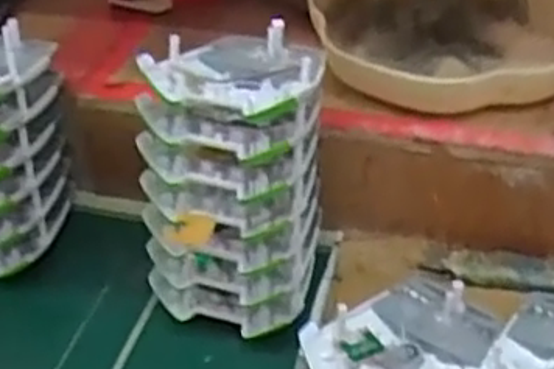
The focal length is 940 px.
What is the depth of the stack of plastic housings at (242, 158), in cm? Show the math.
Endpoints: (244, 35), (244, 337)
Real size ≈ 19.1 cm
Size in the image = 337 − 35 = 302 px
Distance = focal length × real size ÷ size in the image = 940 × 19.1 ÷ 302 = 59.5 cm
